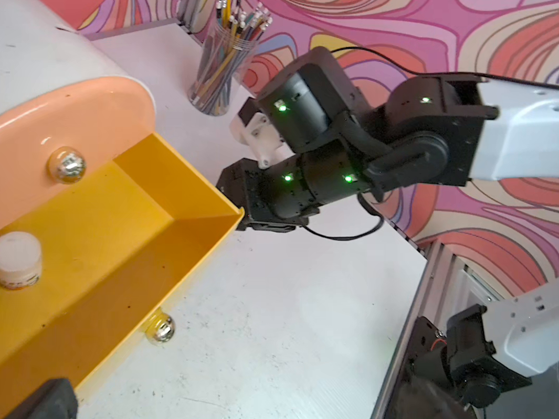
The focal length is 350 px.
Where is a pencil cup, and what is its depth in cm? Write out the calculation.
Position in the image: (227, 50)
Opposite edges: (207, 114), (233, 33)
Size in the image = √((233 - 207)² + (114 - 33)²) = 85 px
Real size ≈ 14.5 cm
Distance from the camera = focal length × real size / size in the image = 350 × 14.5 / 85 = 59.7 cm
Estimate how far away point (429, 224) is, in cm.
71.6
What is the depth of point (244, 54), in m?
0.570
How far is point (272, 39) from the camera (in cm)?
74.4
